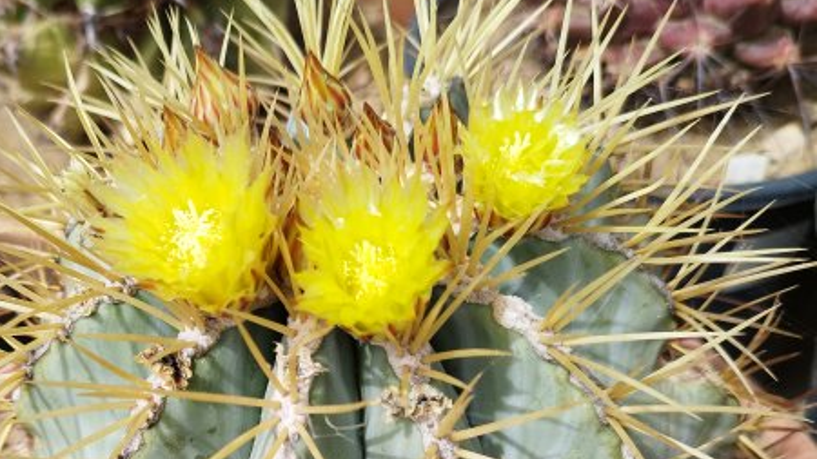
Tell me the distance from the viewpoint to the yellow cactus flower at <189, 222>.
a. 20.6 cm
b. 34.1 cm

b.

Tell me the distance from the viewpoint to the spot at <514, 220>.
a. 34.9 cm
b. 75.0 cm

a.

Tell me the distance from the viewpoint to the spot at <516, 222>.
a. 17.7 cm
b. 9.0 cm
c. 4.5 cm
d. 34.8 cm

d.

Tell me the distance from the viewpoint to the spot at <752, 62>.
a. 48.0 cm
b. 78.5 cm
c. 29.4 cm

a.

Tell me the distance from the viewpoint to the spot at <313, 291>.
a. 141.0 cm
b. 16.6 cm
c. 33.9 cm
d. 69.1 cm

c.

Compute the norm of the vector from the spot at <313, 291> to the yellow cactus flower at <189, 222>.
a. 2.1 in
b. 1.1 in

b.

